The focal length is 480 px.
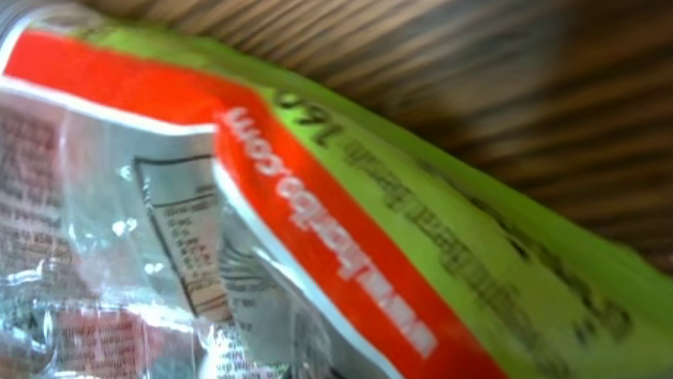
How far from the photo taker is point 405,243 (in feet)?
0.21

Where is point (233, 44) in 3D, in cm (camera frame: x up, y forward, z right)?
(2.8, 9.1, -2.0)

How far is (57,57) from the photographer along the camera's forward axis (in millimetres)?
89

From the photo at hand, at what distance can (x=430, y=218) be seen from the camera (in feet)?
0.22

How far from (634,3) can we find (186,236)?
7.7cm

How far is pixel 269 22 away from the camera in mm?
85

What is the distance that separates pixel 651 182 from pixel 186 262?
77mm

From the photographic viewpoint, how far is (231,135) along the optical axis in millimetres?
74

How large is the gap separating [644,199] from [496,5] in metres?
0.03

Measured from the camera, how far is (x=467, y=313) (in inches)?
2.45

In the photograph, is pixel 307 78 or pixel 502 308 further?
pixel 307 78

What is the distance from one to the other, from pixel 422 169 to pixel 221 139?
0.103 feet

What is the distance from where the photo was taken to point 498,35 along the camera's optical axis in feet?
0.22

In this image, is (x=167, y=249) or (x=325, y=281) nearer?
(x=325, y=281)

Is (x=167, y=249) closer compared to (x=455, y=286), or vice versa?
(x=455, y=286)

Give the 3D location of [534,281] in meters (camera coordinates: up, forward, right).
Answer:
(-0.013, 0.065, 0.027)

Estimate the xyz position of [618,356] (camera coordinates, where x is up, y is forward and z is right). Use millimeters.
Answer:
(-24, 68, 40)

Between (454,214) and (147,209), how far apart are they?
0.180 feet

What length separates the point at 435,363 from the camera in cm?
6.2

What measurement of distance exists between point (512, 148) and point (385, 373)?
0.04m

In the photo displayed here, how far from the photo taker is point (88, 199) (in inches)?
3.60
